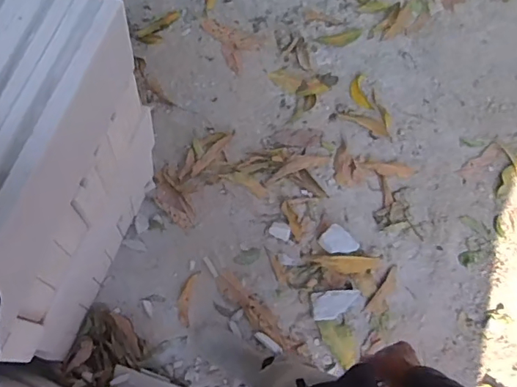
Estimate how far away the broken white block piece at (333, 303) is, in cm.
142.1
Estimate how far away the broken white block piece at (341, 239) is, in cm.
149.9
